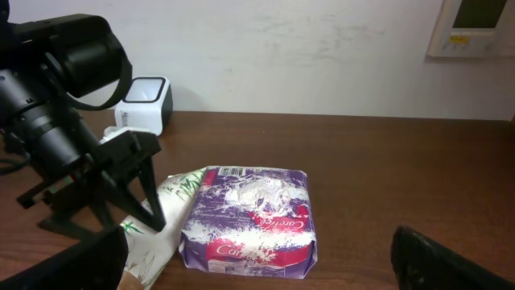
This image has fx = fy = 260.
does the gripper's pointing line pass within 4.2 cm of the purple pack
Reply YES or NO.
NO
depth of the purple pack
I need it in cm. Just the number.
24.1
